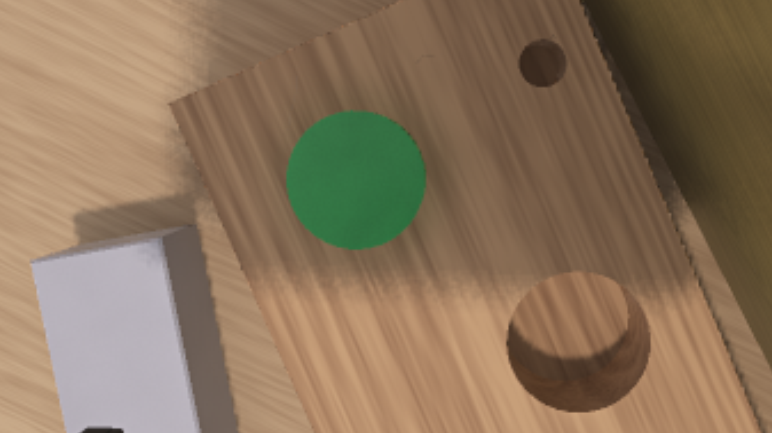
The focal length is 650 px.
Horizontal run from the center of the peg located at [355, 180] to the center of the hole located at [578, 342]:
0.09 m
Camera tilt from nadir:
10°
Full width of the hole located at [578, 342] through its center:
0.05 m
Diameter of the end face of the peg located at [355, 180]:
0.04 m
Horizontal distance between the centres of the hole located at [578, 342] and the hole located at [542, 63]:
0.09 m
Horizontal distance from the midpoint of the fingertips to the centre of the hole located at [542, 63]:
0.10 m
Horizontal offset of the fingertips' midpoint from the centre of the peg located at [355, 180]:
0.06 m
